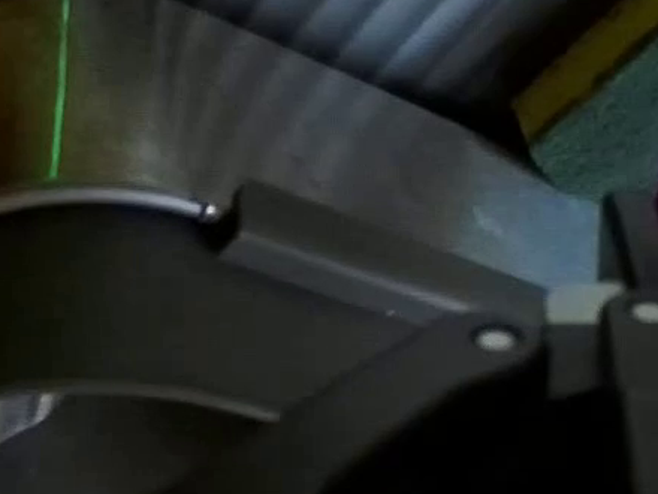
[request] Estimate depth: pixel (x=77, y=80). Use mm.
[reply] It's about 227 millimetres away.
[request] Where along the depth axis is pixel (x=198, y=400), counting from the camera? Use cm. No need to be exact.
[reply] I'd estimate 19 centimetres.
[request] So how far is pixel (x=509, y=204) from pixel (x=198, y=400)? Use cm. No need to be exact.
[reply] Around 12 centimetres, point to point.
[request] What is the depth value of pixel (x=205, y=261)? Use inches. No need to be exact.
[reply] 8 inches, roughly.
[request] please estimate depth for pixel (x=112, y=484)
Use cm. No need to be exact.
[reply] Around 23 centimetres.
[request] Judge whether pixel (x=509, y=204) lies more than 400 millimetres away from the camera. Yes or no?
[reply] no
